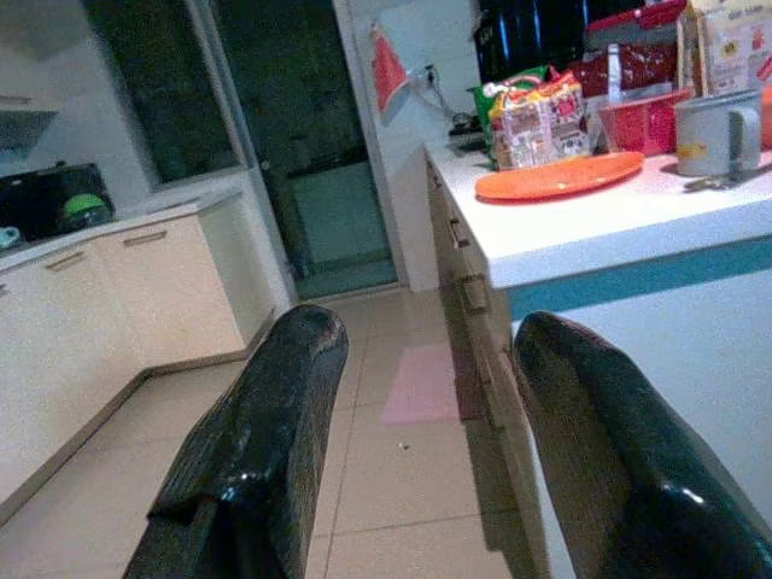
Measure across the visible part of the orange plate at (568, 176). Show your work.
True size ≈ 21.3 cm
Edge pixels: (476, 195), (642, 162)
Apparent size = √((642 - 476)² + (195 - 162)²) = 169 px
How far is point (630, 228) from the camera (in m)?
0.444
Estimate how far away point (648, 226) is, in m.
0.443
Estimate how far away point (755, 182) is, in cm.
48.0
